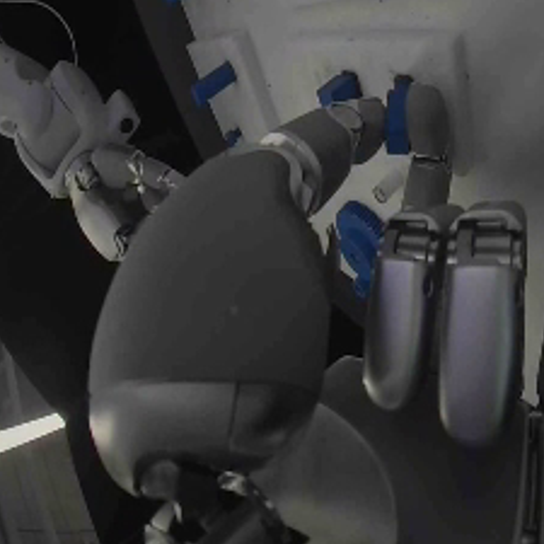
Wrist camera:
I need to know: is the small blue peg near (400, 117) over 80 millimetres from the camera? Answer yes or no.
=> Yes
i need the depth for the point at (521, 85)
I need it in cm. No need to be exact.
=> About 8 centimetres.
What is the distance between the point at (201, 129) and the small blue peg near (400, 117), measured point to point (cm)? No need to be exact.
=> ~47 centimetres
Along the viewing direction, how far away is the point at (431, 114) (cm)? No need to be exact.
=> About 11 centimetres from the camera.
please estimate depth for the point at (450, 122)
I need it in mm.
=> Maybe 110 millimetres.
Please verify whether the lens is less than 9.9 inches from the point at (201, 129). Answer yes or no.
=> No
